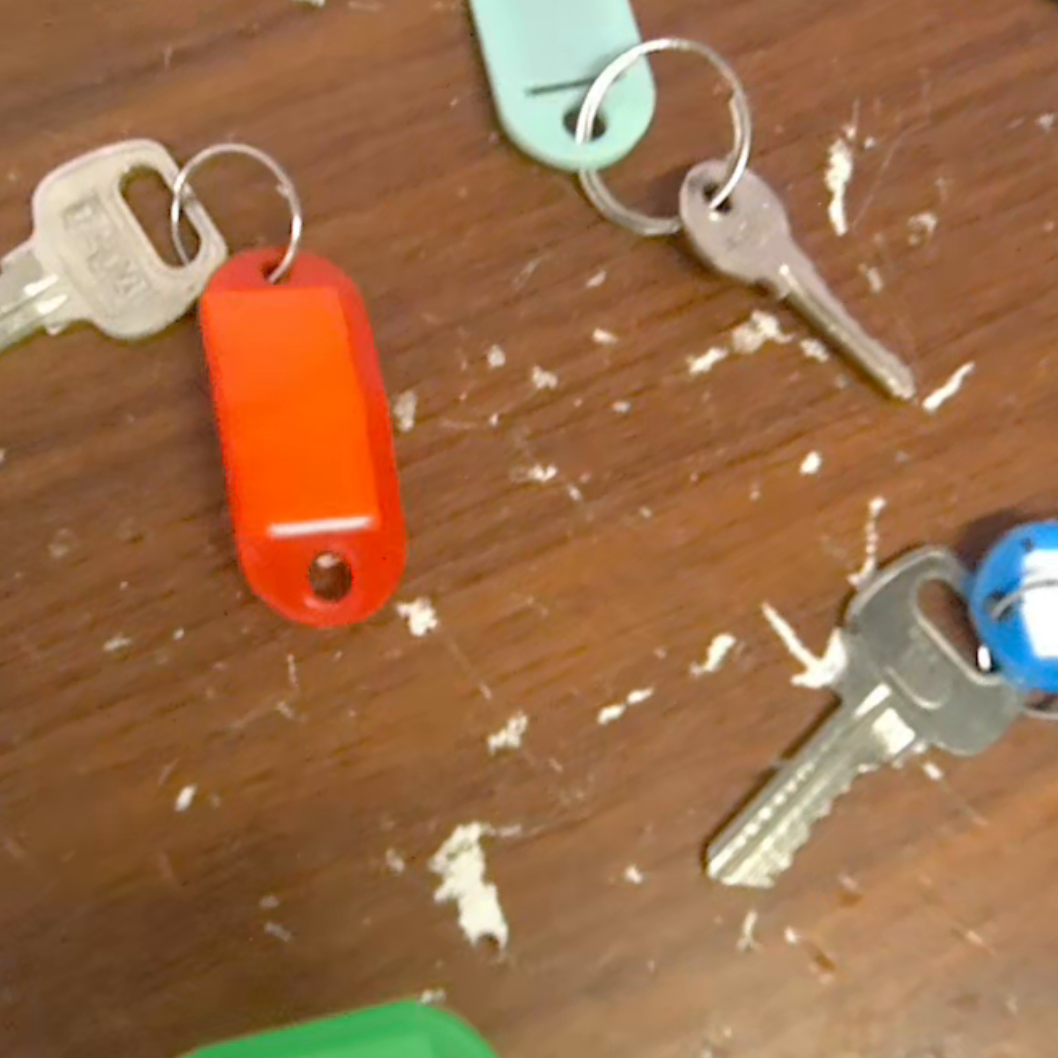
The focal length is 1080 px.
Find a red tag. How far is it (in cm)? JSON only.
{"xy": [298, 387], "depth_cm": 13.7}
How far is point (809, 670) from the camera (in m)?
0.148
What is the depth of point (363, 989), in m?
0.134
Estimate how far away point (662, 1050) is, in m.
0.137
